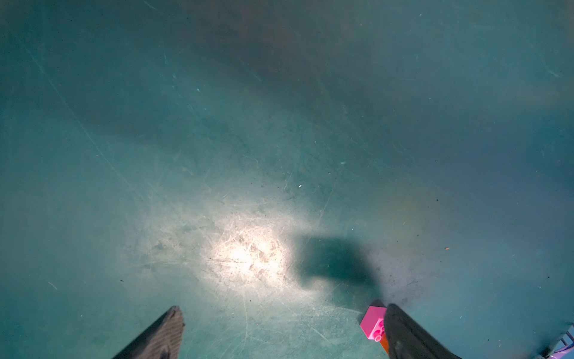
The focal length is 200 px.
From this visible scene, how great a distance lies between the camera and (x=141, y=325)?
189mm

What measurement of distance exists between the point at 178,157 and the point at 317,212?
12.9 centimetres

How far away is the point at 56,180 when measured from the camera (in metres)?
0.137

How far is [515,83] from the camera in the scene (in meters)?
0.204

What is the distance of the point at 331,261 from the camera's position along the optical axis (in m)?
0.221

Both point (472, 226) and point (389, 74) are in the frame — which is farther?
point (472, 226)

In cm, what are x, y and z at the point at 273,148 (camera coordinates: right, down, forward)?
(-0.9, -2.8, 16.6)

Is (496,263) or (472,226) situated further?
(496,263)

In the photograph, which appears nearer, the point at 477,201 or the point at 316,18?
the point at 316,18

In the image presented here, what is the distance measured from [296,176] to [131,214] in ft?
0.443

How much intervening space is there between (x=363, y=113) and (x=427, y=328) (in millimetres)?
345

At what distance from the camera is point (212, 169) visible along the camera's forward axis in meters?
0.160

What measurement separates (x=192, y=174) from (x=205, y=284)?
102mm

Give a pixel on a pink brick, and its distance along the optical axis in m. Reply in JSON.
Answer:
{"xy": [372, 323], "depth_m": 0.257}

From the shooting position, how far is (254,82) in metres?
0.147

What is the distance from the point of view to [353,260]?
0.749ft

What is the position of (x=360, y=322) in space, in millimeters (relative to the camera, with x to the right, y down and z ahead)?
(102, 172, 268)

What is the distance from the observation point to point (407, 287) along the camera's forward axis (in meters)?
0.268
